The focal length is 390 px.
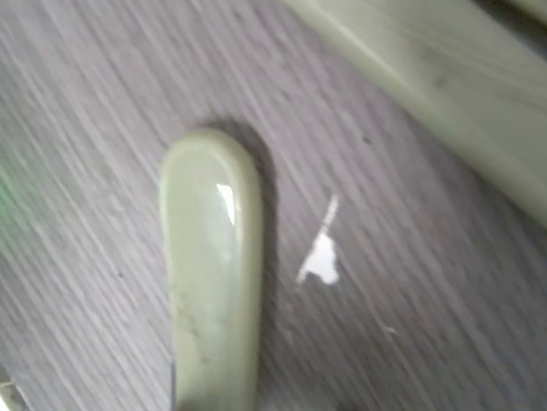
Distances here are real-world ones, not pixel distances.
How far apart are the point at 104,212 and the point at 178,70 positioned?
1.49 inches

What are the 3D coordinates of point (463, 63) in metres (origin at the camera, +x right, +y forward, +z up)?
(0.034, 0.070, 0.024)

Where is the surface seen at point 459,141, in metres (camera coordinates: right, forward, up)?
(0.035, 0.072, 0.011)

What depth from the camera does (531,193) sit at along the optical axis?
7.1cm

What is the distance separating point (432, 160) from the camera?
80 millimetres

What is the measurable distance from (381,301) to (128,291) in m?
0.063

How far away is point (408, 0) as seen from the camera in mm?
71

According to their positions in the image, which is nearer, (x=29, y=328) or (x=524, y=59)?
(x=524, y=59)

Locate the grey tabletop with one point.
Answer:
(516, 402)

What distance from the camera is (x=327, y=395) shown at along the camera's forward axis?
93mm

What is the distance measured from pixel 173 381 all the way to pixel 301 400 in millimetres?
33

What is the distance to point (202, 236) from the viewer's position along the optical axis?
3.30 inches

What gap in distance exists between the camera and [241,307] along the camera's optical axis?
0.279 ft

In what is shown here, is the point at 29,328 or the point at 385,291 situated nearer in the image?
the point at 385,291

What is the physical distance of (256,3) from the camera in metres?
0.082

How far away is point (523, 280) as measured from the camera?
8.0cm

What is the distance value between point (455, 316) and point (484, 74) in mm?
47
